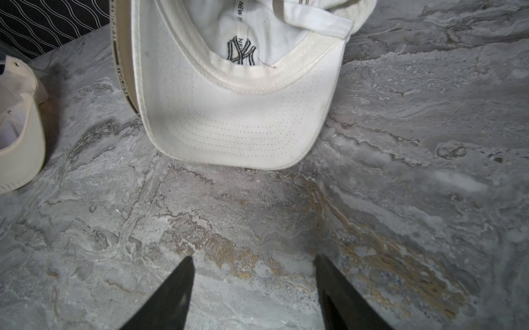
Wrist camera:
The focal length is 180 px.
**Which way, up or down in the wrist camera picture, should the jaws move so they point straight at the white cap seen at (235, 64)?
[a] down
[b] up**
[b] up

**How far ahead along the tool axis is the white cap seen at (235, 64) from the TCP?
[a] 86mm
[b] 149mm
[c] 259mm**
[b] 149mm

**is the gripper right of the white cap seen at (235, 64)
[a] No
[b] Yes**
[b] Yes

